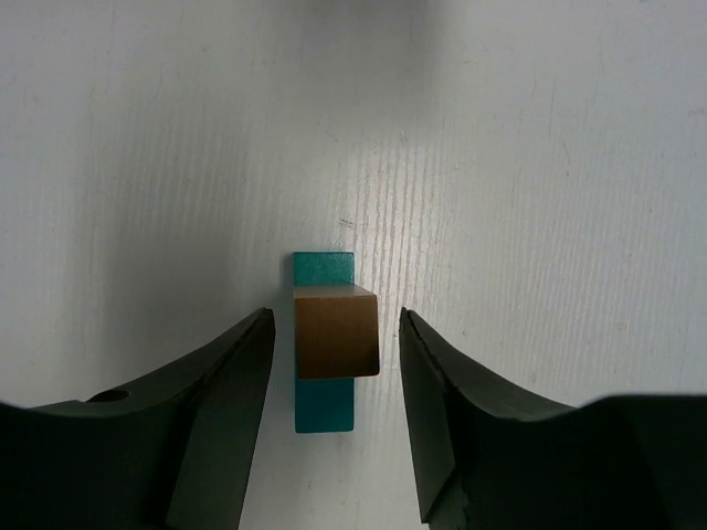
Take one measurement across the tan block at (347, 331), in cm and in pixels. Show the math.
Physical size ≈ 2.4 cm
Edges: (295, 333), (377, 330)
Size in the image = √((377 - 295)² + (333 - 330)²) = 82 px
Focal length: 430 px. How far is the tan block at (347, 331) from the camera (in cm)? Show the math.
Distance = focal length × physical size / size in the image = 430 × 2.4 / 82 = 12.6 cm
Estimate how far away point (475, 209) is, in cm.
20.9
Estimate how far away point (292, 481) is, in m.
0.20
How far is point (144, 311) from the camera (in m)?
0.19
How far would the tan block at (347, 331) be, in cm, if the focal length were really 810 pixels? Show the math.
Distance = focal length × physical size / size in the image = 810 × 2.4 / 82 = 23.7 cm
